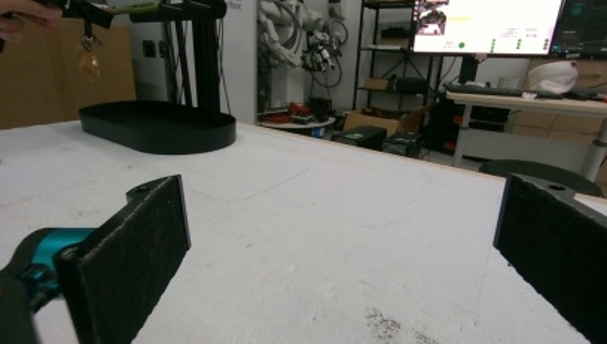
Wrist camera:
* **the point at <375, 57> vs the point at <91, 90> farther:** The point at <375, 57>
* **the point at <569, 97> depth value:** 1.31 m
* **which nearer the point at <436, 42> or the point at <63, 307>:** The point at <63, 307>
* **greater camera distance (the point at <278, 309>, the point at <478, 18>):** The point at <478, 18>
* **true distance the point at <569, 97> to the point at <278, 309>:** 1.63 m
